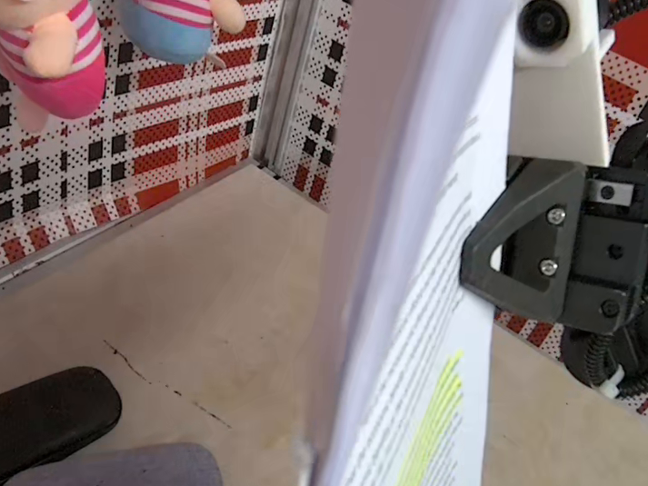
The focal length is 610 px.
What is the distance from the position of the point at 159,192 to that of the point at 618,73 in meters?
0.546

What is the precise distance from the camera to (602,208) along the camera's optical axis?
279 mm

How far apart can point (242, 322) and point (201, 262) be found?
0.095 metres

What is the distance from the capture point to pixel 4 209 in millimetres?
612

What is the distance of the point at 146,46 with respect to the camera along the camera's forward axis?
0.542 meters

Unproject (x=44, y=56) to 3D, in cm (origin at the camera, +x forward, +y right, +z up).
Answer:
(40.9, -18.6, 11.5)

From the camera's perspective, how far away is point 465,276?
236 millimetres

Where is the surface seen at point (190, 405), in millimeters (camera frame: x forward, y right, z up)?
(540, -121, -139)

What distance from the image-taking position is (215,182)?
2.667ft

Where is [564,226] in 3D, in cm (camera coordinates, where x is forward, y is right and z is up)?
(26.9, 10.3, 0.6)

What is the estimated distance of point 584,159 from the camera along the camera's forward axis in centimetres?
28.2

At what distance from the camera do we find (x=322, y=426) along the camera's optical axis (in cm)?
9.3

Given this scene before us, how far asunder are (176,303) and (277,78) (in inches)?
14.56

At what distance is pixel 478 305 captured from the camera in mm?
258

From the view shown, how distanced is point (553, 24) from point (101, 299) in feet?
1.599

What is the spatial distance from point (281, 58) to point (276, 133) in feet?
0.340

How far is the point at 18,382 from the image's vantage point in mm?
508
